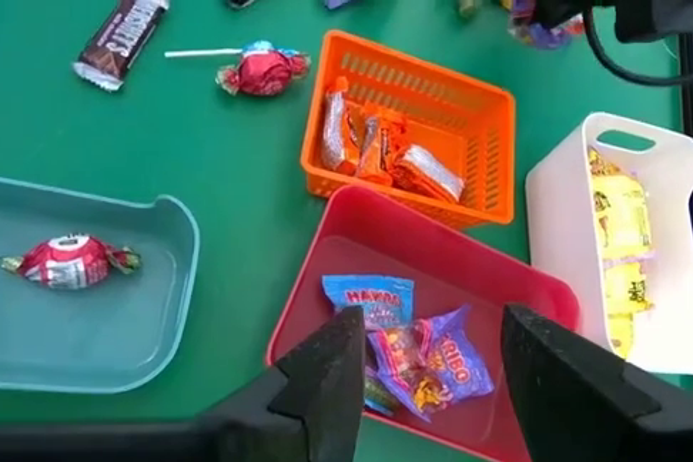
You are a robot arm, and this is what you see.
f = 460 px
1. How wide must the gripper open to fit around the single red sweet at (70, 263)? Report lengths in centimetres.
The single red sweet at (70, 263): about 3.1 cm.
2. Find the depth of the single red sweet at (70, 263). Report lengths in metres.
Close to 0.253 m.
